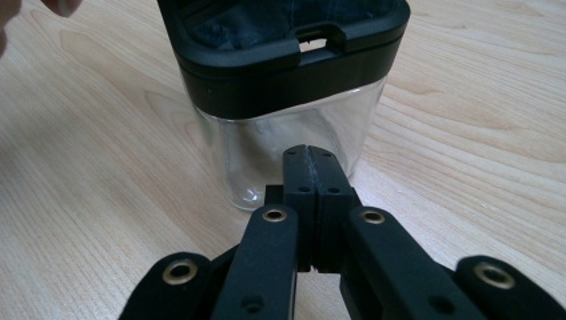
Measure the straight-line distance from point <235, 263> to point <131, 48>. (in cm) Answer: 22.9
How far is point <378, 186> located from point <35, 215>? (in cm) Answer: 17.2
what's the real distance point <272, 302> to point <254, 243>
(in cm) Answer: 1.7
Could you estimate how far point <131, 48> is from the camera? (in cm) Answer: 22.7
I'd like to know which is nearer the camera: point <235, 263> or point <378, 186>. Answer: point <235, 263>
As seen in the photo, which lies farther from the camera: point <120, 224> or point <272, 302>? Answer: point <120, 224>
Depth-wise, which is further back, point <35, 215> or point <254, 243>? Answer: point <35, 215>
